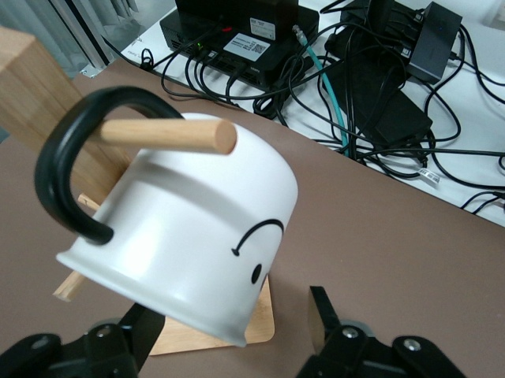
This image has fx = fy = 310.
Prompt: If only the right half of the picture were kept, would the wooden peg be cropped out?
Response: yes

Prompt: What sign is the wooden peg's horizontal offset from centre if leftward counts as positive, positive or negative?
Response: positive

Prompt: With image rows numbered from the top starting at zero, is the row number of the wooden peg larger than that of the white smiley cup?
Response: no

